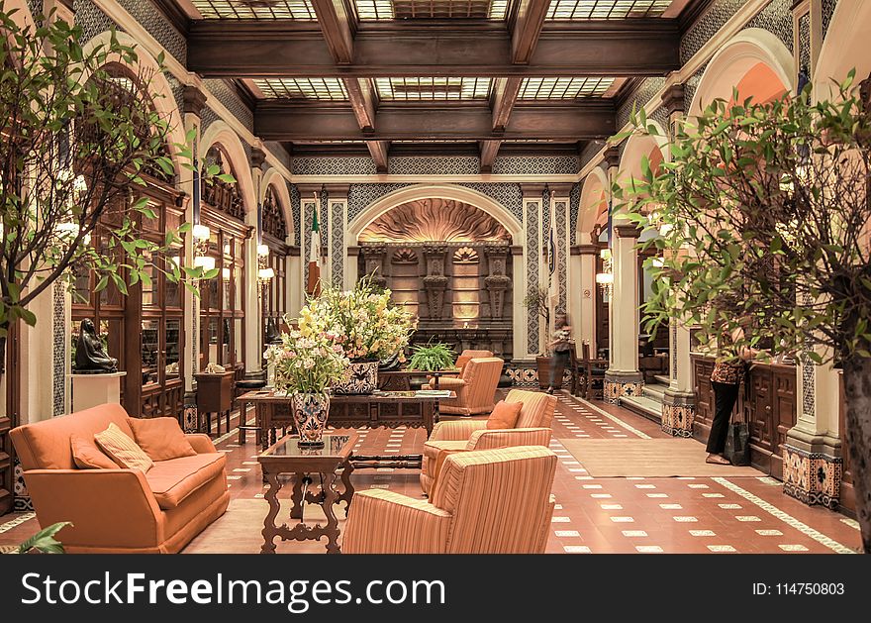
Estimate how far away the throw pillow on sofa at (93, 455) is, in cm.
455.1
